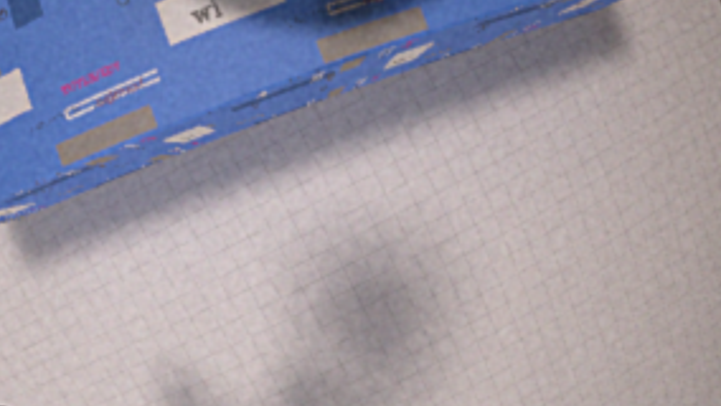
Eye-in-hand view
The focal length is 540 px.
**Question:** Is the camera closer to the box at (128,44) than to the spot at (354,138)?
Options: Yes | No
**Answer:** Yes

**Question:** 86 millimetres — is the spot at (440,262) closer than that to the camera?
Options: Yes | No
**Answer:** No

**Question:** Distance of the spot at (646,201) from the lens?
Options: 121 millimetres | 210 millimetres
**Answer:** 210 millimetres

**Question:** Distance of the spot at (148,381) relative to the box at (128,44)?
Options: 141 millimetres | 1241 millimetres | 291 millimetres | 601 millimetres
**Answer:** 141 millimetres

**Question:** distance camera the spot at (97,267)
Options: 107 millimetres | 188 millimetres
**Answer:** 188 millimetres

